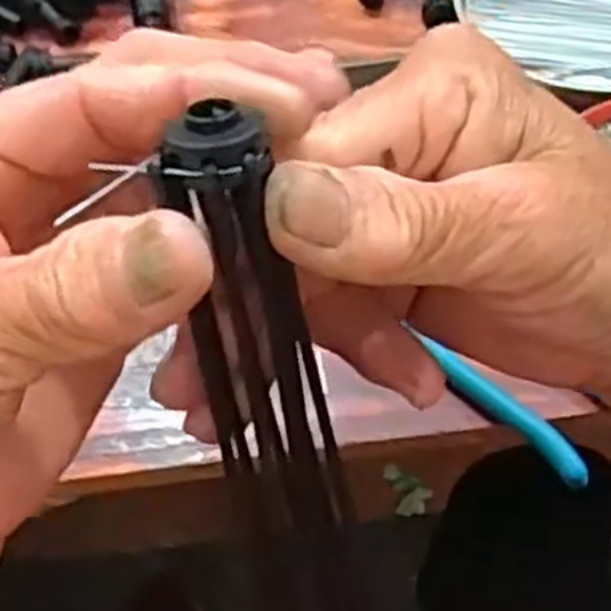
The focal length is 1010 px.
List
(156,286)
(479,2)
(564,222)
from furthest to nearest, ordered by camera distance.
(479,2) > (564,222) > (156,286)

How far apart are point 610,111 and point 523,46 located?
62 mm

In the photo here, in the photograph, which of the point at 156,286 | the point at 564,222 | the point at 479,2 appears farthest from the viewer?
the point at 479,2

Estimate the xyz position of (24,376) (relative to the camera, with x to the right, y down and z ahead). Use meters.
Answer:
(-0.053, 0.014, 0.196)

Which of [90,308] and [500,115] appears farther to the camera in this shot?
[500,115]

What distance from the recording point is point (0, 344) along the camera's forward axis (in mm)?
190

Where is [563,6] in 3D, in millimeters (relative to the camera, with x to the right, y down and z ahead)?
(125, -145, 485)

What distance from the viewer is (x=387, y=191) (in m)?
0.200

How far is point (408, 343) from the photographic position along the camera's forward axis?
239mm

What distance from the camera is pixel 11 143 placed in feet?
0.690

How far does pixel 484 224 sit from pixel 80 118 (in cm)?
8.4

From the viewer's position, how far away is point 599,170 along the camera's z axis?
8.43 inches

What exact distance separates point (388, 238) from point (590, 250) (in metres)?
0.043

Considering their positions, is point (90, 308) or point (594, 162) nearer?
point (90, 308)

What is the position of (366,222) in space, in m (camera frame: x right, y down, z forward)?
(0.012, -0.016, 0.196)

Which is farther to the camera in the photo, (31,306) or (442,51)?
(442,51)

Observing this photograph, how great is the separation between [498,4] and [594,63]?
5.7 cm

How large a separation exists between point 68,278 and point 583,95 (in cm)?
33.5

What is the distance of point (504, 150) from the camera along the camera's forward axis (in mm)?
215

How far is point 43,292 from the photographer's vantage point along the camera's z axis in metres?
0.188

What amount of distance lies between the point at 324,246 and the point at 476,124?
0.048 meters

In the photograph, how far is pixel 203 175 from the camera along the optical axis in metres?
0.181

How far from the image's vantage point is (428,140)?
0.708 ft
